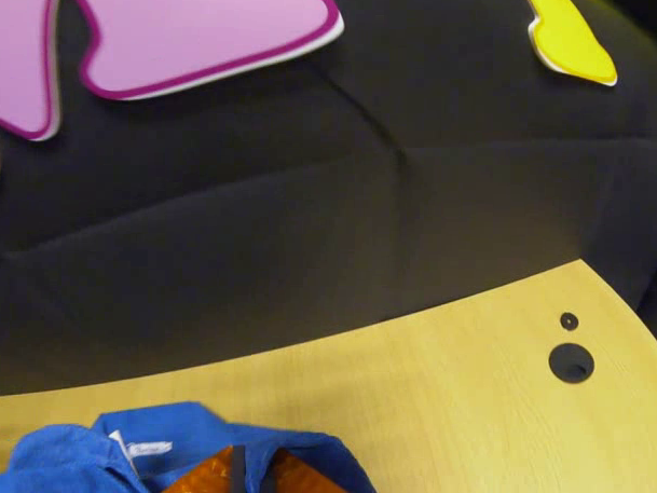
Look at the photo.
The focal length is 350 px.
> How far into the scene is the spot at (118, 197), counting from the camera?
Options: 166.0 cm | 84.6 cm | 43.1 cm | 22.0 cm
22.0 cm
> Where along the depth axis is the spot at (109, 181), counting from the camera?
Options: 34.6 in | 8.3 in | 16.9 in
8.3 in
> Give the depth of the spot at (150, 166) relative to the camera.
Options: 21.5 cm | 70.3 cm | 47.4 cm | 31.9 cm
21.5 cm
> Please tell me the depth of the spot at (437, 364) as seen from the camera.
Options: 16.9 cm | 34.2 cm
34.2 cm
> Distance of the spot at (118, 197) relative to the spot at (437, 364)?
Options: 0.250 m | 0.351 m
0.351 m
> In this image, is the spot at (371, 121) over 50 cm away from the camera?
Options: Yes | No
No
